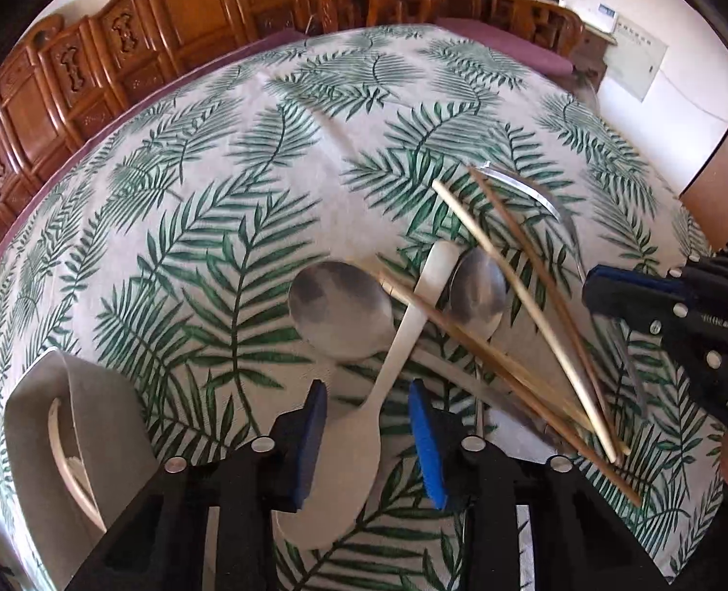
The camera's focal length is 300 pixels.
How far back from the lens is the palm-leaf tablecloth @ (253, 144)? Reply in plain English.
0.210 metres.

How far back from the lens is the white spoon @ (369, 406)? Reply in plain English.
0.124 metres.

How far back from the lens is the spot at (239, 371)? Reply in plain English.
0.133 metres.

